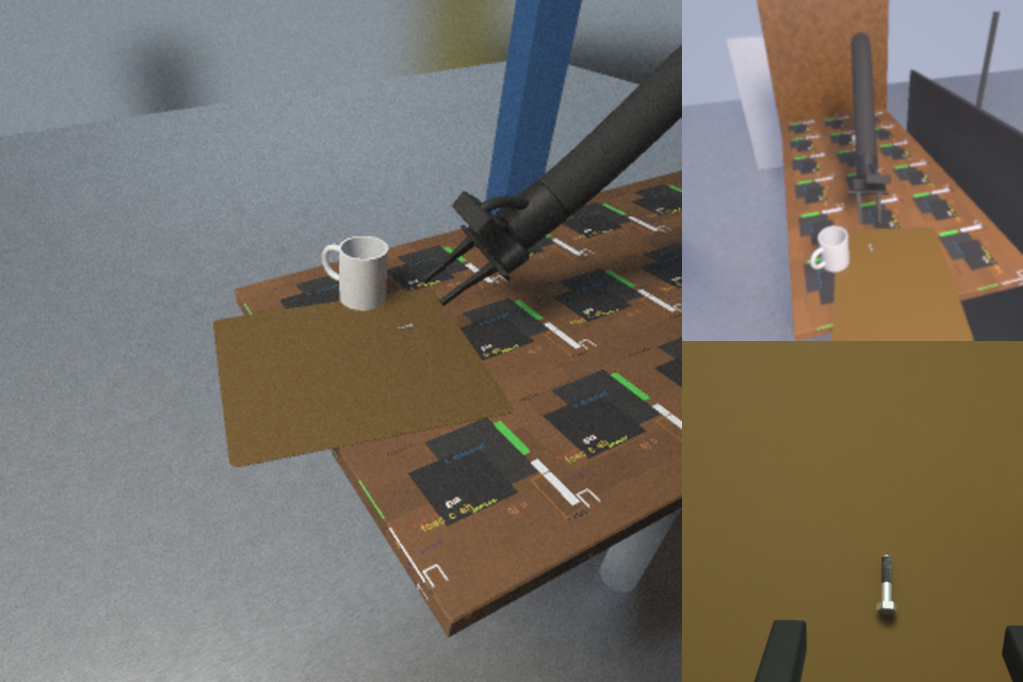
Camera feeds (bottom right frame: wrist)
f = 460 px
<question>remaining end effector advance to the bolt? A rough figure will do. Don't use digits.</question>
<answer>Two inches</answer>
